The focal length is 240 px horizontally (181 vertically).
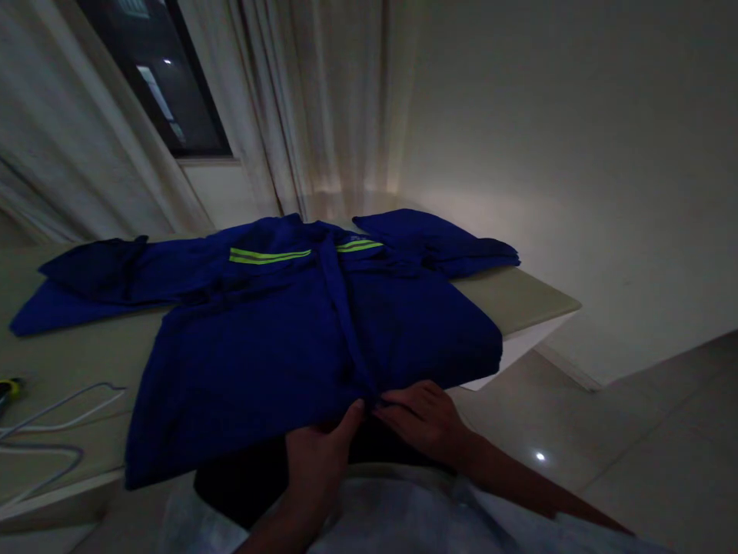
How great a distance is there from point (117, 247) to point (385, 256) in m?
0.676

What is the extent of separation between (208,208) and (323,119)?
894mm

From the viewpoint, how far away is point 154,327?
0.443 metres

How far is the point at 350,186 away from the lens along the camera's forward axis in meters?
1.545

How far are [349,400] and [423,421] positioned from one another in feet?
0.336

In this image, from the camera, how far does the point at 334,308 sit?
50.7 centimetres

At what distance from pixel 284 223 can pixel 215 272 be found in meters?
0.269

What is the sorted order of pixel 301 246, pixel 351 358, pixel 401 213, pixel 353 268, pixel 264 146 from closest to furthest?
pixel 351 358 → pixel 353 268 → pixel 301 246 → pixel 401 213 → pixel 264 146

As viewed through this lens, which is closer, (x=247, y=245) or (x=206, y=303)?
(x=206, y=303)

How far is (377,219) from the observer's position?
890mm

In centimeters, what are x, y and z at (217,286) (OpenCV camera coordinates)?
(-33.1, 2.5, 53.2)

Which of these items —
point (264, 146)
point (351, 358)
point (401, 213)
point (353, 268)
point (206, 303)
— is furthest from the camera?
point (264, 146)

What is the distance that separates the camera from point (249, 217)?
56.97 inches

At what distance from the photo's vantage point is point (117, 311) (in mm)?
464

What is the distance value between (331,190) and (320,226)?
889 millimetres

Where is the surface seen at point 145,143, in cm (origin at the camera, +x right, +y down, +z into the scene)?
(-91.7, -72.6, 97.2)

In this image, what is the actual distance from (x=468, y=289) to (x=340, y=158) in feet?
4.410

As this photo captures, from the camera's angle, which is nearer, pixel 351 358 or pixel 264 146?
pixel 351 358

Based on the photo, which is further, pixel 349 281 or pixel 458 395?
pixel 458 395

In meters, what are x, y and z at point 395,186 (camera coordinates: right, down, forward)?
(0.190, -0.869, 1.686)

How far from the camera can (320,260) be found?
64.2 centimetres

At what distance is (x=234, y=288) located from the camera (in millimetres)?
537

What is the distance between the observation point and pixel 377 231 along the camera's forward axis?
2.575 feet
